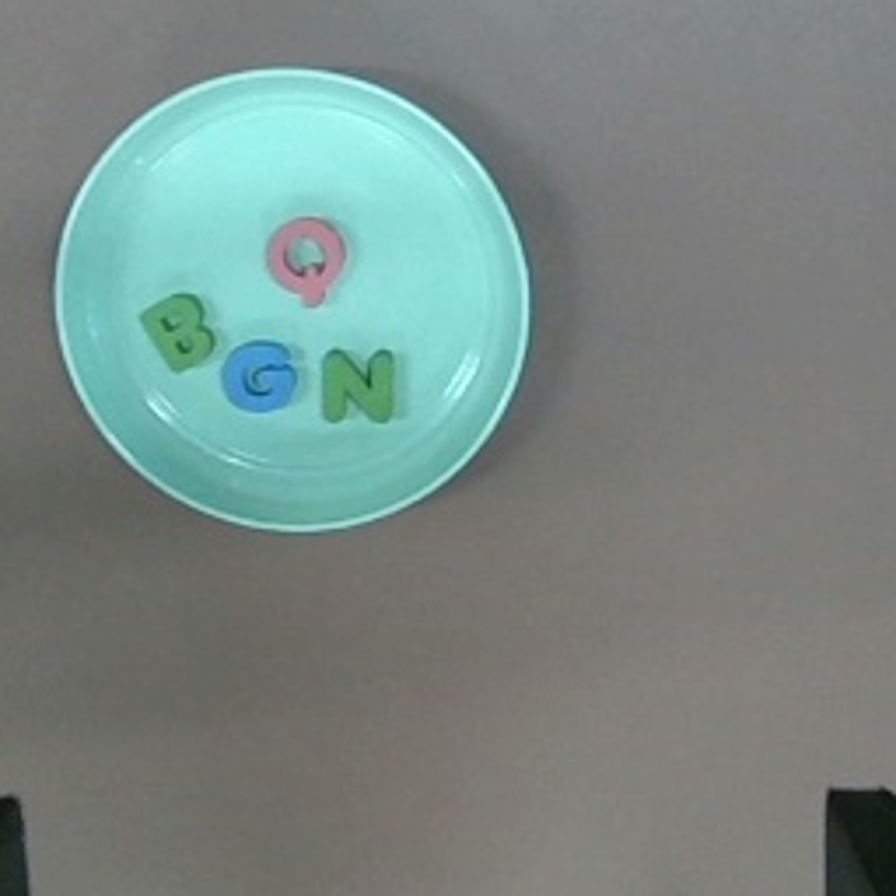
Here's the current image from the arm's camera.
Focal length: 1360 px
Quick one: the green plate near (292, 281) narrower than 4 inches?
no
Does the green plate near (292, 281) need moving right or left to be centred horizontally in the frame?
right
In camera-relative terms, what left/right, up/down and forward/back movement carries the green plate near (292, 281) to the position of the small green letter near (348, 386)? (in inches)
right 0.9 inches, down 1.8 inches, forward 0.4 inches
